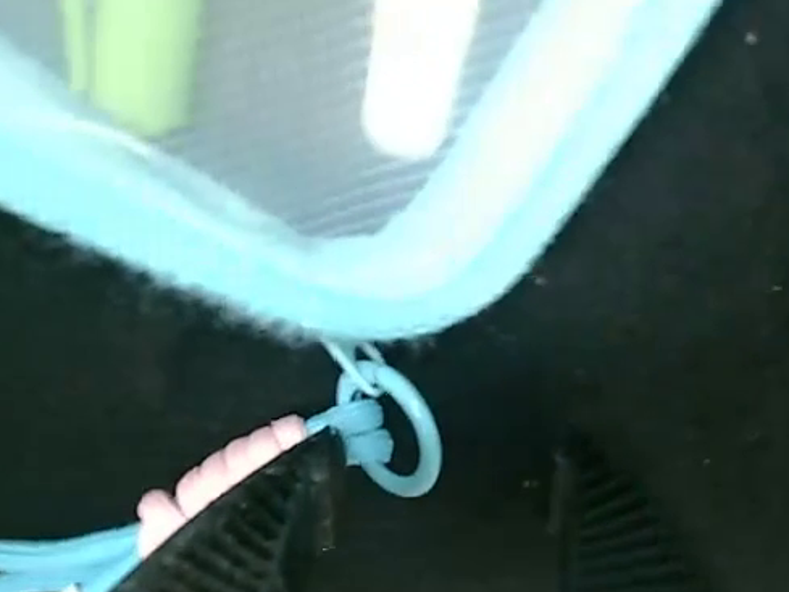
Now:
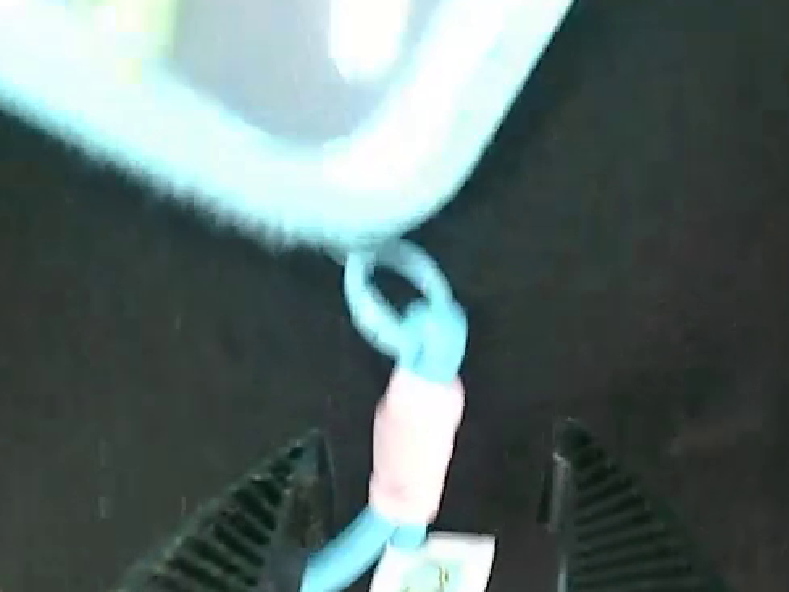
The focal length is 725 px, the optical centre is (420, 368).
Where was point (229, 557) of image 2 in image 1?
on the gripper
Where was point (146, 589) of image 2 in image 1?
on the gripper
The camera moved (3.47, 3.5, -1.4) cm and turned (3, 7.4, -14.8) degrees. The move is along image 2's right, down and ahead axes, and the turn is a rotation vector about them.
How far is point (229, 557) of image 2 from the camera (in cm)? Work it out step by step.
Match in image 1: it moves with the camera, so can't triangulate
Depth by eye: about 9.8 cm
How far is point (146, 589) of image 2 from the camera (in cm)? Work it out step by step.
Match in image 1: it moves with the camera, so can't triangulate
Depth by eye: about 9.1 cm
